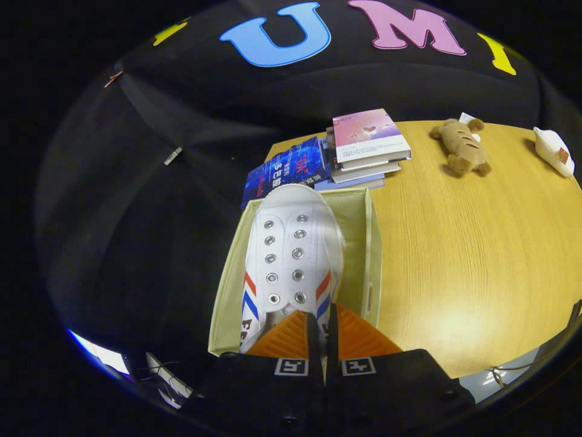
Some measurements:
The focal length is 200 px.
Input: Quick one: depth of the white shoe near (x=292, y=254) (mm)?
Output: Around 150mm.
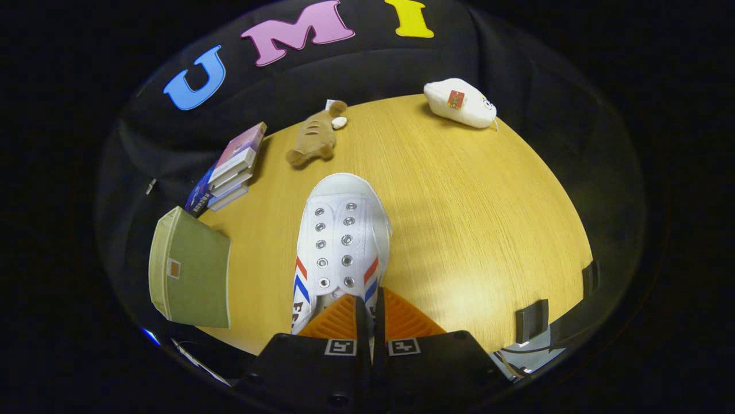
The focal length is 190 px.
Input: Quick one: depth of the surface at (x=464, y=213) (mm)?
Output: Around 267mm.
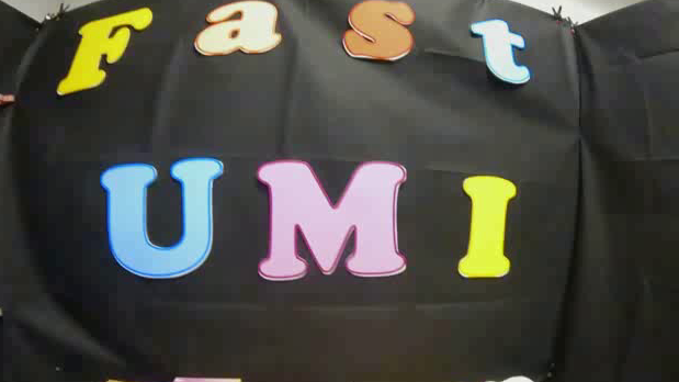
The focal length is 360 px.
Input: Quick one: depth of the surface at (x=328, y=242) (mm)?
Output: Around 845mm.
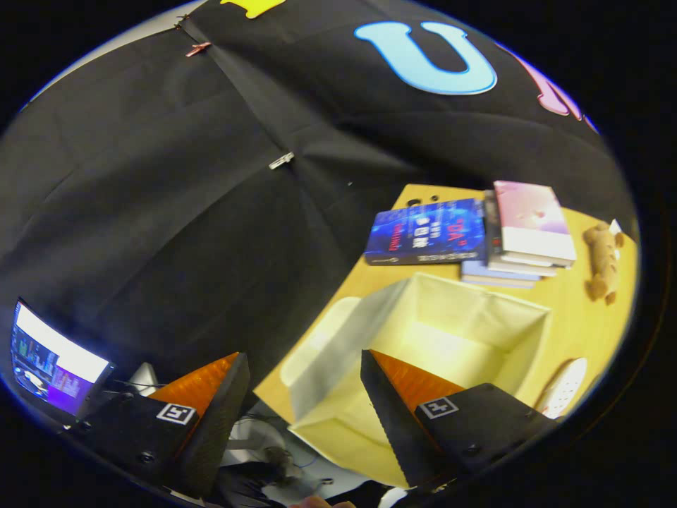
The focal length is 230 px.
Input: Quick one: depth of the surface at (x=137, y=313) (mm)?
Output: Around 483mm.
